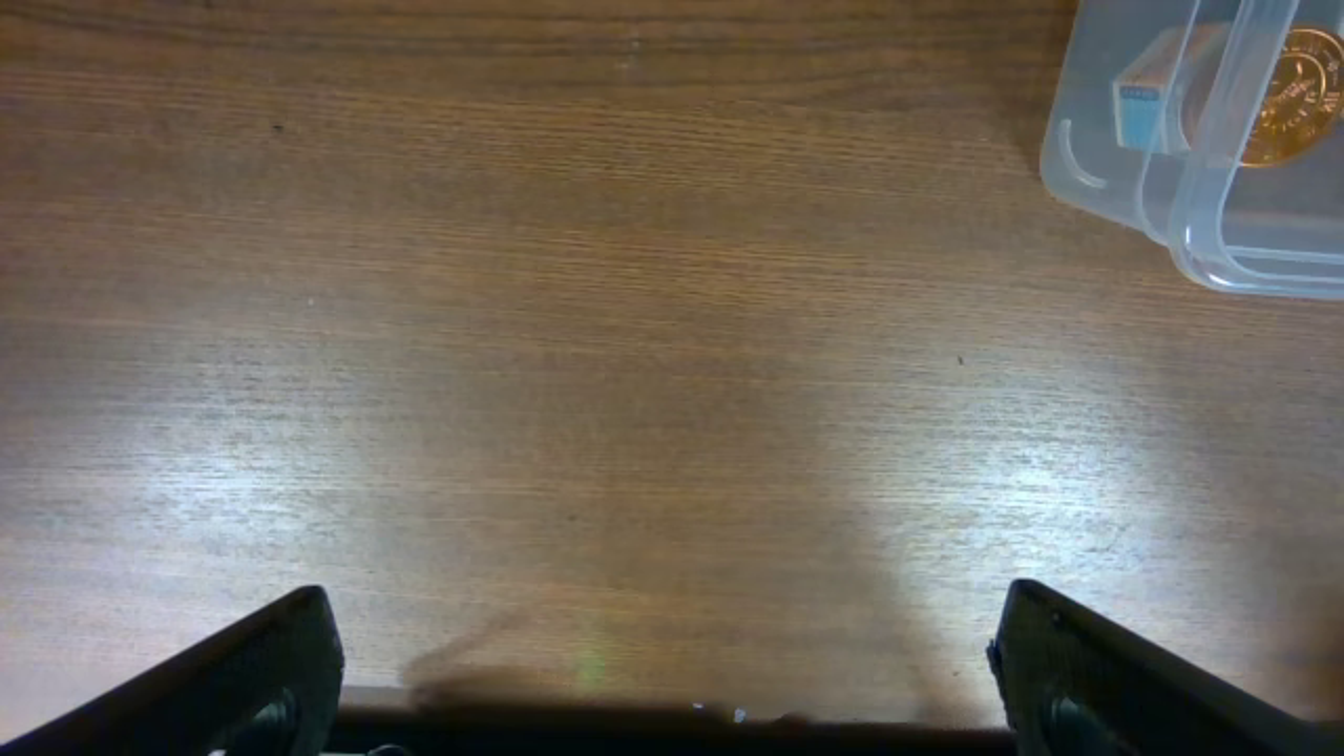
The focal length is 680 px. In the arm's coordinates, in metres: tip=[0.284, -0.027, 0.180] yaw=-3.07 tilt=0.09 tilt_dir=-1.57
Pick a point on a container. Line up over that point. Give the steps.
Container: at (1240, 87)
Going straight down, the gripper lands at: (670, 292)
Offset right in the picture ≈ 0.136 m
Offset up in the picture ≈ 0.073 m
Picture right, in the arm's axes = (cos(yaw), sin(yaw)) = (cos(-3.07), sin(-3.07)) = (-0.997, -0.072)
Picture up, in the arm's axes = (-sin(yaw), cos(yaw)) = (0.072, -0.997)
Move = offset right · picture right + offset up · picture up = 0.136 · (-0.997, -0.072) + 0.073 · (0.072, -0.997) = (-0.130, -0.083) m
Target = tip + move = (0.284, -0.027) + (-0.130, -0.083) = (0.154, -0.110) m
Distance to move = √((-0.130)² + (-0.083)²) = 0.154 m
Lined up before moving (within 0.02 m)? 0.154 ≥ 0.02, so no
